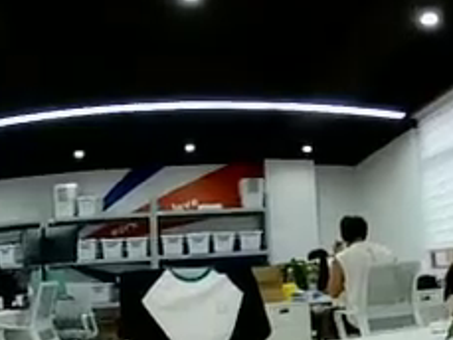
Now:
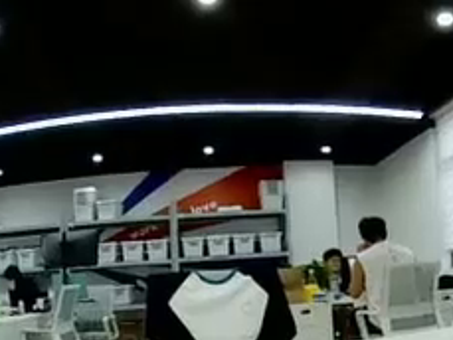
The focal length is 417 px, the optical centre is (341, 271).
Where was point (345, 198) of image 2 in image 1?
[325, 197]
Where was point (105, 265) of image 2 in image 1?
[85, 263]
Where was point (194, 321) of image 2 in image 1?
[168, 319]
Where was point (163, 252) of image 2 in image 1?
[142, 249]
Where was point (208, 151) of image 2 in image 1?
[189, 148]
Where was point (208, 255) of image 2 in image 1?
[188, 253]
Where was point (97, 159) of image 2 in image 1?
[79, 155]
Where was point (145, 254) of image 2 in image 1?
[124, 251]
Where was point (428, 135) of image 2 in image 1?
[409, 135]
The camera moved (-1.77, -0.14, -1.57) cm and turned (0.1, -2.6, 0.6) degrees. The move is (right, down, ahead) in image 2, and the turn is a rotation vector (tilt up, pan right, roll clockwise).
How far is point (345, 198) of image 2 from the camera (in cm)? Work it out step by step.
In image 1: (325, 197)
Lens distortion: small
With the camera's turn undone = (325, 197) rotated by (-0.1, 2.6, -0.6) degrees = (343, 198)
Shift in x = 343 - 345 = -2 px, too small to triangulate
Depth by eye: about 565.4 cm
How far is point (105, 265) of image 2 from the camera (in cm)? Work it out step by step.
In image 1: (85, 263)
Lens distortion: too large to triangulate
Depth by eye: about 442.1 cm
